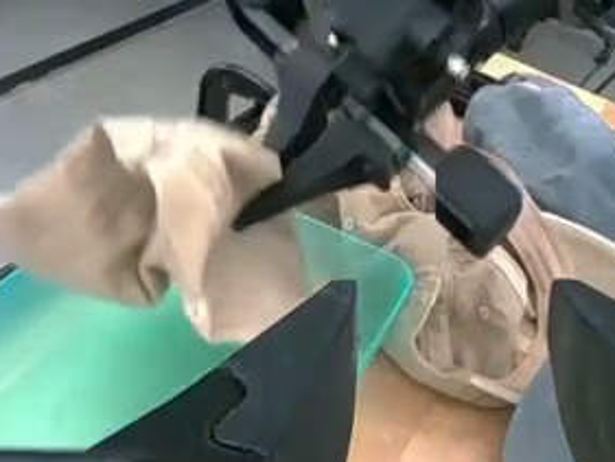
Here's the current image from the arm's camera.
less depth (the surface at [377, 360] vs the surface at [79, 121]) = The surface at [377, 360].
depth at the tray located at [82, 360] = 43 cm.
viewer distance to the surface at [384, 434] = 43 cm.
